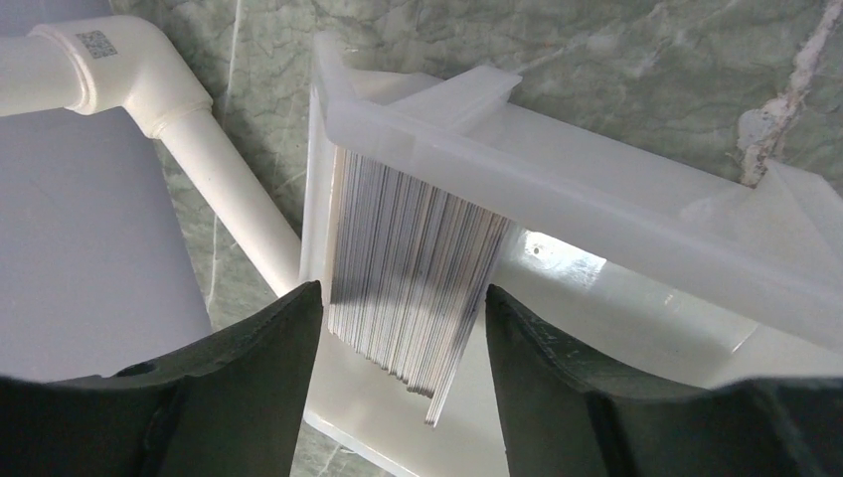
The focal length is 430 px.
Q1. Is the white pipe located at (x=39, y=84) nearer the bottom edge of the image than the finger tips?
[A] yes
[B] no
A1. B

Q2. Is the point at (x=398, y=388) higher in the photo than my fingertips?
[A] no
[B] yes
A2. A

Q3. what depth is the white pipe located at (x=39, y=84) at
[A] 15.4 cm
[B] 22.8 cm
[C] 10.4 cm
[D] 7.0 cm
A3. A

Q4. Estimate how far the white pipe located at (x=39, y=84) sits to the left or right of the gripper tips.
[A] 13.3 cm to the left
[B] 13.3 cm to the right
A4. A

